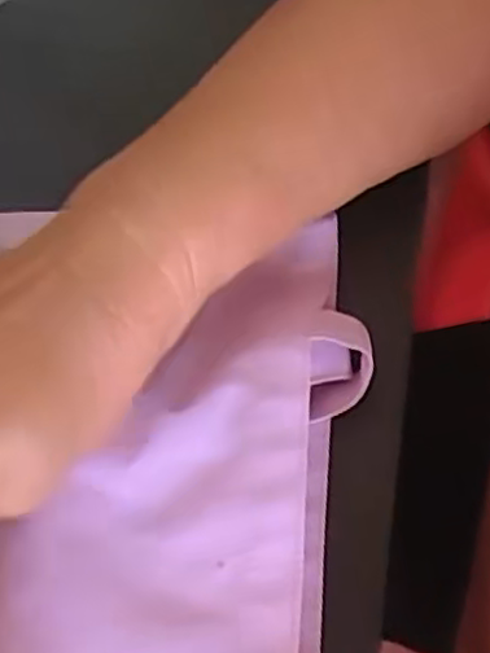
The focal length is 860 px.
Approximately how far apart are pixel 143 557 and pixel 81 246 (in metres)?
0.092

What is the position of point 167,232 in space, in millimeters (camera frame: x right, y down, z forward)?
(-23, -28, 259)

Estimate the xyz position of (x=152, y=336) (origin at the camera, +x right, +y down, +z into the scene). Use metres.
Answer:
(-0.026, 0.002, 0.256)

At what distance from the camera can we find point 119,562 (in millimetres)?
264

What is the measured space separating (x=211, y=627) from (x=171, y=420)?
6.2 centimetres

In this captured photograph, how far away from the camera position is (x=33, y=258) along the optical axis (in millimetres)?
254

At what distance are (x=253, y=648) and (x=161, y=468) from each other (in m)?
0.059

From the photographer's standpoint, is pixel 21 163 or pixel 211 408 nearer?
pixel 211 408

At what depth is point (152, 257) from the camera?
257 mm

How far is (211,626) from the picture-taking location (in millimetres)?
254

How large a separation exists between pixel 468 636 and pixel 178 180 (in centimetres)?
25.7

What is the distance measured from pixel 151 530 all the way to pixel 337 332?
0.270 ft

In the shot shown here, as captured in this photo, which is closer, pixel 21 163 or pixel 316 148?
pixel 316 148

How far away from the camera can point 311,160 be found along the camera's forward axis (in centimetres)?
27.6

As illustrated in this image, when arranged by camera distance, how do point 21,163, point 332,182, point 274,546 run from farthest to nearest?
point 21,163
point 332,182
point 274,546

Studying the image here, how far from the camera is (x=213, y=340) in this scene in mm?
288

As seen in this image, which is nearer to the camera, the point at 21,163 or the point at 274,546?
the point at 274,546

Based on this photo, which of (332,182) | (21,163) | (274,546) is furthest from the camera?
(21,163)

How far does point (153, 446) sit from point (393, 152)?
0.127m

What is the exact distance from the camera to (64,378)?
241 mm

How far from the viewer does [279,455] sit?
26.7cm

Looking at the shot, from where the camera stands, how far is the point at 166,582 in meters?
0.261

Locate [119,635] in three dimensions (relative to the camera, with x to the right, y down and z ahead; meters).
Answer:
(-0.033, 0.085, 0.255)
